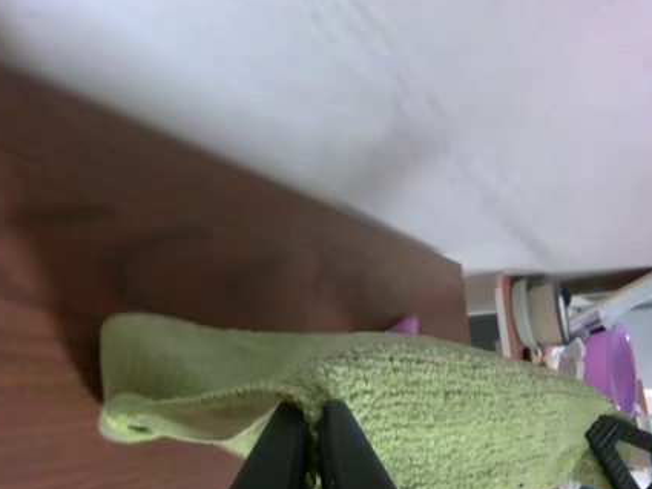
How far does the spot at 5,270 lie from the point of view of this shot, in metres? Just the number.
0.250
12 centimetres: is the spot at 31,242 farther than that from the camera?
Yes.
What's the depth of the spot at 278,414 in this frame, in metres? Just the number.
0.085
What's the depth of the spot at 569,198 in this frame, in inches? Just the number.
28.8
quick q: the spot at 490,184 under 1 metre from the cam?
Yes.
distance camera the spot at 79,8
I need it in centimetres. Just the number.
26.8
